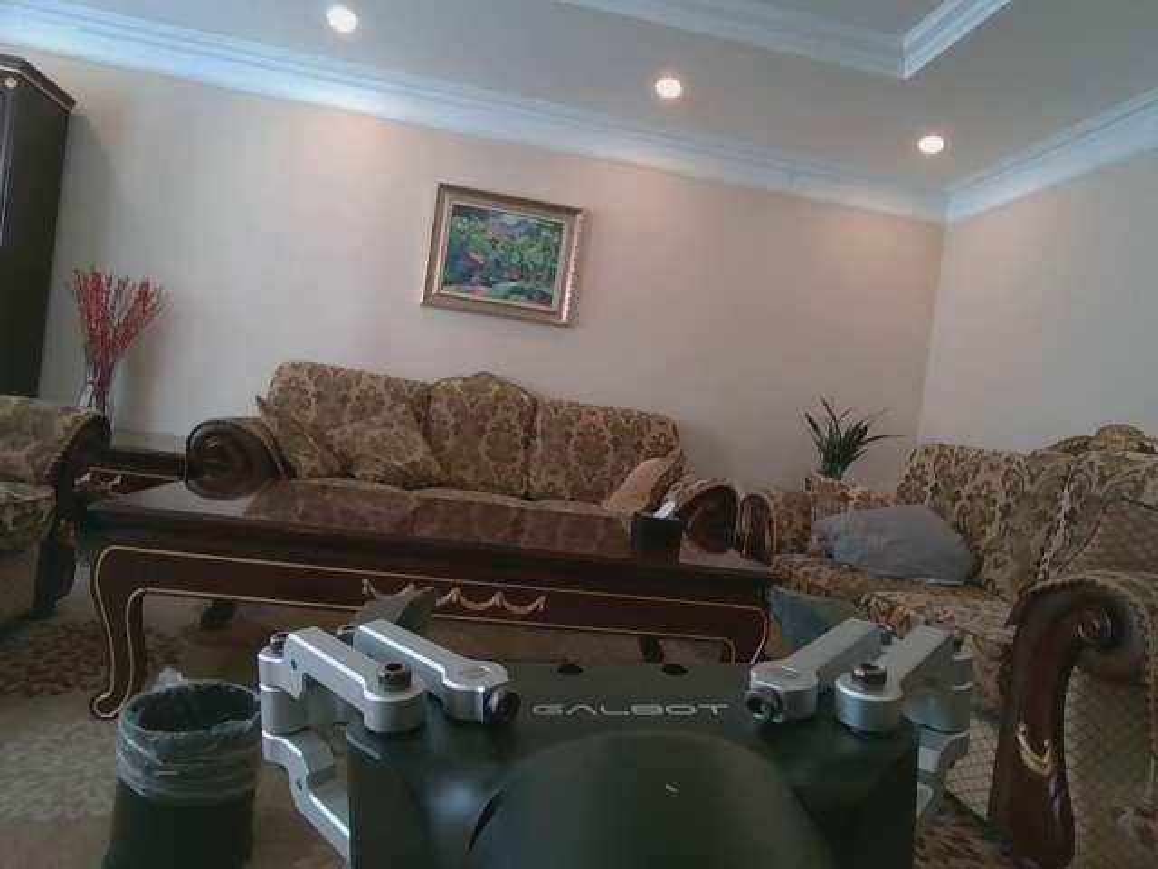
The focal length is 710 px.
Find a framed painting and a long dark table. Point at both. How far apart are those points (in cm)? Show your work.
Framed painting: at (502, 254), depth ≈ 378.7 cm
Long dark table: at (436, 545), depth ≈ 172.6 cm
Difference in the image plane ≈ 124.8 cm
Depth difference = 378.7 − 172.6 = 206.1 cm
Distance = √(difference in the image plane² + depth difference²) = √(124.8² + 206.1²) = 240.9 cm
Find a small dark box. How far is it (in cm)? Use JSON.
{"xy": [655, 533], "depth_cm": 201.7}
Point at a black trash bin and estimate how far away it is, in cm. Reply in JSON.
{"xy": [174, 770], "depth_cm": 109.8}
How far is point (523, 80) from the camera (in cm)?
354.6
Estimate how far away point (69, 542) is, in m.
2.258
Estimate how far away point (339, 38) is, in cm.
336.5
